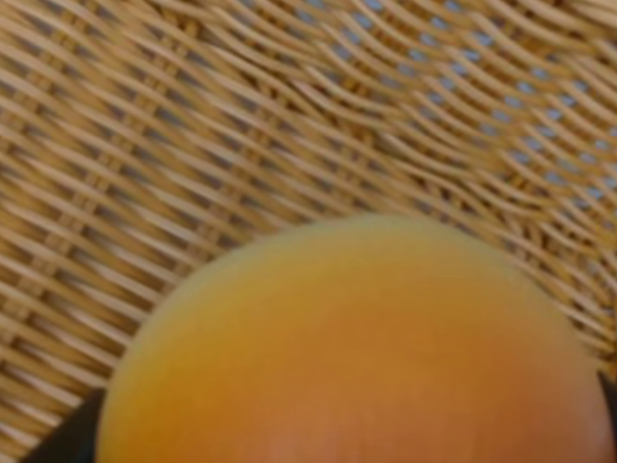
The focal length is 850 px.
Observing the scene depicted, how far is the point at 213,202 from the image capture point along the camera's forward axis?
0.714 ft

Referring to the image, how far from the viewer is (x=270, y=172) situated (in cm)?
22.4

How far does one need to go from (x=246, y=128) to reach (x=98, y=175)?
4.0cm

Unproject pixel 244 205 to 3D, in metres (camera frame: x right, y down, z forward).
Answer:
(-0.016, -0.007, 0.221)

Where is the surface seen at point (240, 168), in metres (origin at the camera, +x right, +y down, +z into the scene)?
(-0.018, -0.016, 0.221)

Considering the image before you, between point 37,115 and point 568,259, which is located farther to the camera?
point 568,259

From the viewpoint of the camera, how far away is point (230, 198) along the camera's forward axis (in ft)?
0.719

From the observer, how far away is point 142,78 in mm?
216

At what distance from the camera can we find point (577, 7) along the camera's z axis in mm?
193

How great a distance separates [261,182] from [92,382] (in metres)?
0.065

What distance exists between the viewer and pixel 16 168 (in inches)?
7.97

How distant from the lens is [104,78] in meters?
0.212

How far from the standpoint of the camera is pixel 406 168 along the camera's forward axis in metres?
0.239

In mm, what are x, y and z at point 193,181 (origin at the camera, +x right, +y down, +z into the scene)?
(-29, -13, 217)

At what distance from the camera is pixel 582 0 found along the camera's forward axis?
0.191m

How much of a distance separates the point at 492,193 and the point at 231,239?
0.255 feet

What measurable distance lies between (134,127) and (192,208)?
0.081ft

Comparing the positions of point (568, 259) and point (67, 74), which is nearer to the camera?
point (67, 74)

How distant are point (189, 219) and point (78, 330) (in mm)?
37

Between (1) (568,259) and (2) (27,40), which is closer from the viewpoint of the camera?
(2) (27,40)
